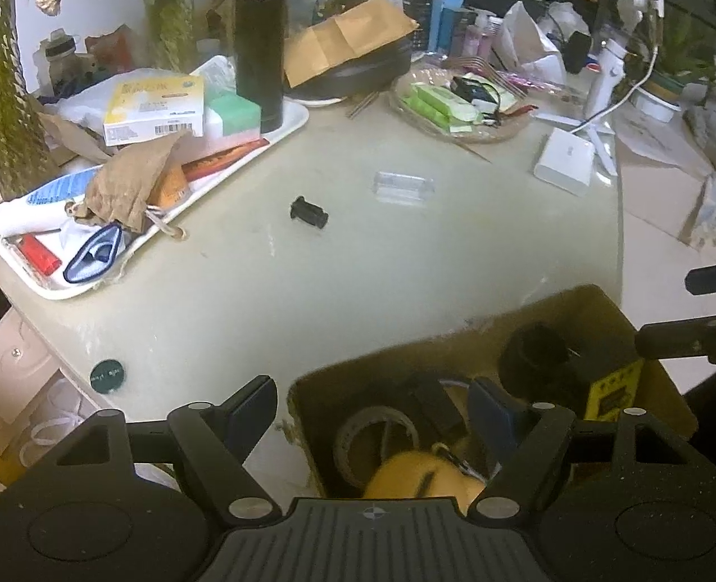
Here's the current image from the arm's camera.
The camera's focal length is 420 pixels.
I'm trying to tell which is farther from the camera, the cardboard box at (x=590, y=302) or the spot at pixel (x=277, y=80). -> spot at pixel (x=277, y=80)
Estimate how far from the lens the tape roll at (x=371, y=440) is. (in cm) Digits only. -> 24.8
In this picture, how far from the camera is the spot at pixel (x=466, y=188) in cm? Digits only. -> 48.1
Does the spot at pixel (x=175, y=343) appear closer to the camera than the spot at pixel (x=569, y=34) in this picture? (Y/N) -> Y
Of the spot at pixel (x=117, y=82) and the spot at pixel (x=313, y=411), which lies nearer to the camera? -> spot at pixel (x=313, y=411)
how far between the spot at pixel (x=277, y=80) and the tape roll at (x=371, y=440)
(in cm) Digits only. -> 45.3
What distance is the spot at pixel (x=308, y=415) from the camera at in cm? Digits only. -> 23.3
